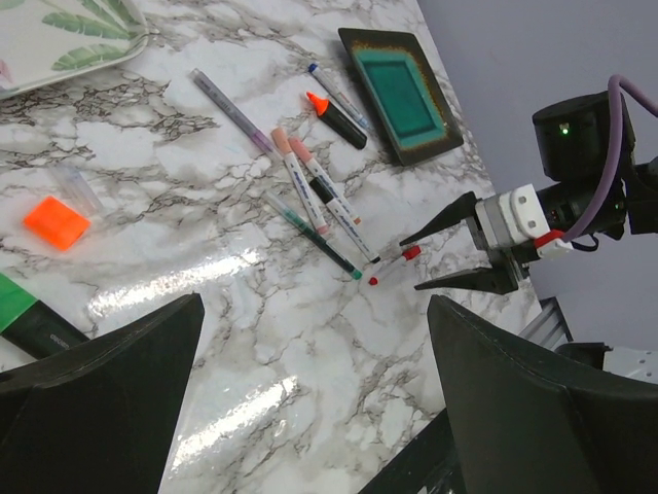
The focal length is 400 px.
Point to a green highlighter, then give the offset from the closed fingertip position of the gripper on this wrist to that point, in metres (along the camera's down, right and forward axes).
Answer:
(26, 314), offset (0.019, -0.178, 0.091)

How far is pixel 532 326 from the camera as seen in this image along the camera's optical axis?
70.8cm

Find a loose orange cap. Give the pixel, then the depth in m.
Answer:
(57, 221), 0.268 m

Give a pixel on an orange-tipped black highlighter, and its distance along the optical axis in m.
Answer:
(339, 116), 0.497 m

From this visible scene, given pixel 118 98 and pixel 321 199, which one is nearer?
pixel 118 98

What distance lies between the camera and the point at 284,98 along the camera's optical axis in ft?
1.523

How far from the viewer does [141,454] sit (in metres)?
0.103

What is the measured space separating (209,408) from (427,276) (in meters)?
0.337

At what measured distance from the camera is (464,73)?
813 mm

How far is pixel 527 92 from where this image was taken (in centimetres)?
74.3

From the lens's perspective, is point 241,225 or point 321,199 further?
point 321,199

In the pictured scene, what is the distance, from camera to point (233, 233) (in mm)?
369

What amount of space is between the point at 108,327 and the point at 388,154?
419mm

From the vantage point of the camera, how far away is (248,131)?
1.339 feet

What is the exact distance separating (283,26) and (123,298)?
0.390m

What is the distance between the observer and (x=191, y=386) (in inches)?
12.07

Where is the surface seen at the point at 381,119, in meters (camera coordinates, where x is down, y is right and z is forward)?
(-0.179, 0.068, 0.544)

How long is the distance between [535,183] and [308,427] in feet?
2.118

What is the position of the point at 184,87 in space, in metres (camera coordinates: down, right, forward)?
(-0.155, -0.140, 0.379)

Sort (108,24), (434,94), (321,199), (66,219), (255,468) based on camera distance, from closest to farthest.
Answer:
(66,219) → (255,468) → (108,24) → (321,199) → (434,94)
